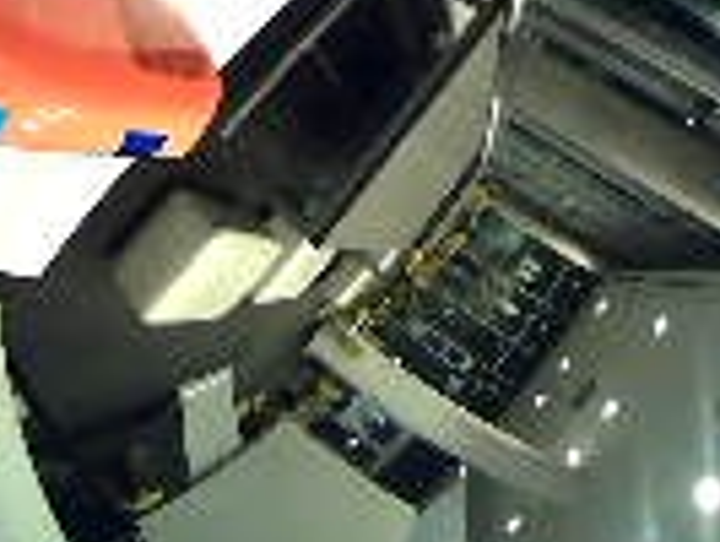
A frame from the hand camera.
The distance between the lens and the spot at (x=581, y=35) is 2.79 m.
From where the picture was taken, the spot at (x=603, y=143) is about 3.10 m away.
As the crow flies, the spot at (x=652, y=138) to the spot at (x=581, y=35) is 1.12 m.
